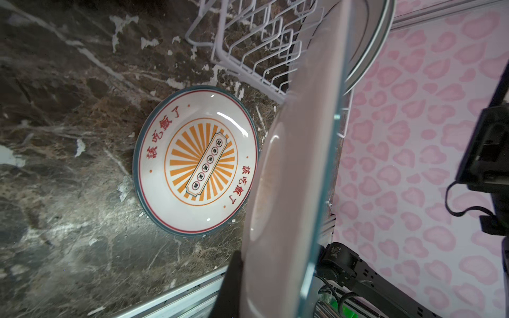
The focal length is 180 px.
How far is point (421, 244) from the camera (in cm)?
60.8
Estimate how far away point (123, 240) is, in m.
0.212
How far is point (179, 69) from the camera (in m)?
0.230
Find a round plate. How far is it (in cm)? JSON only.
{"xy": [195, 160], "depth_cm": 25.2}
